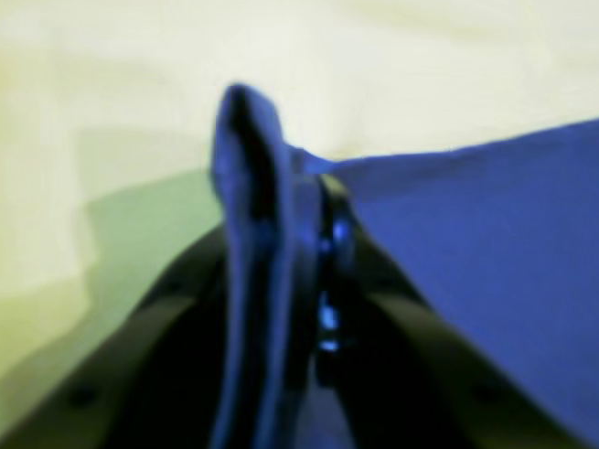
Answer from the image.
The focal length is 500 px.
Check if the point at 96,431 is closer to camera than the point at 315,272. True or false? true
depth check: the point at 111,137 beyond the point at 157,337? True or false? true
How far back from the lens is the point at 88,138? Its depth is about 13.1 cm.
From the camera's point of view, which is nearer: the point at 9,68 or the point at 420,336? It looks like the point at 420,336 is nearer.
